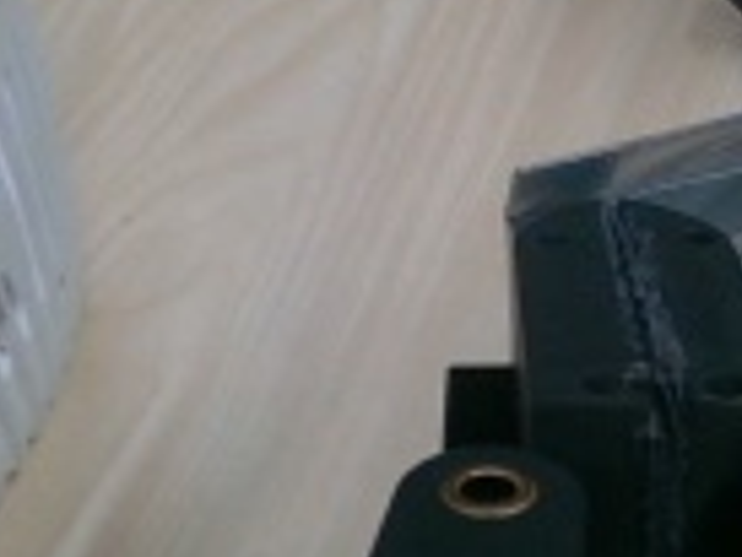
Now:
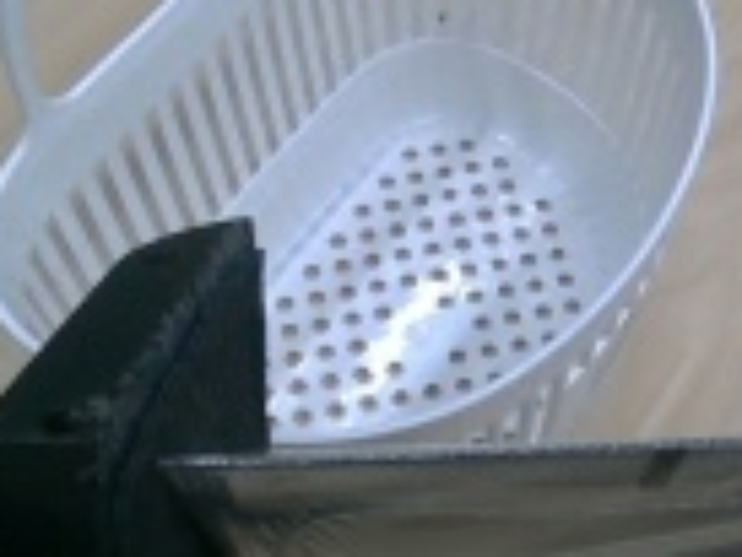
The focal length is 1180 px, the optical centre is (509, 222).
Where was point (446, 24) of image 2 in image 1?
out of view
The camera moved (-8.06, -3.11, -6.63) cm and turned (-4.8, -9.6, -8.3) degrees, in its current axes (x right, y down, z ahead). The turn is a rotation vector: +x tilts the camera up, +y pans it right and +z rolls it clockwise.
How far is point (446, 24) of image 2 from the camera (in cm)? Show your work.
In image 1: out of view, so can't triangulate
Depth ≈ 32.9 cm
